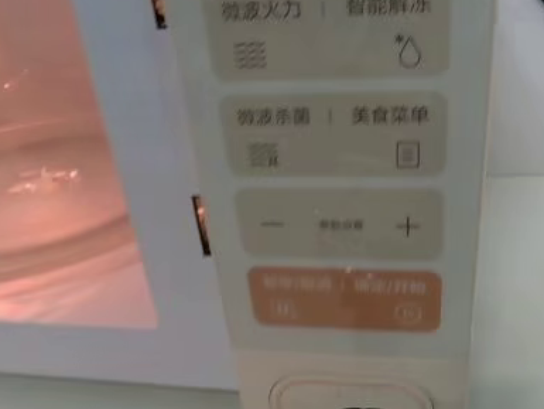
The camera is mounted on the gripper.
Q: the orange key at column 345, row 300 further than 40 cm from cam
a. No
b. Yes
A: a. No
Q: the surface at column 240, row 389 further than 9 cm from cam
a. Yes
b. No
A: a. Yes
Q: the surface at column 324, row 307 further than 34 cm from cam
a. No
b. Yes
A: a. No
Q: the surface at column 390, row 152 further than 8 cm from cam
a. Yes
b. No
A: a. Yes
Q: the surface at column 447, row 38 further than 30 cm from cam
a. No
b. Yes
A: a. No
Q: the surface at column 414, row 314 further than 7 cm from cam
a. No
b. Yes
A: b. Yes
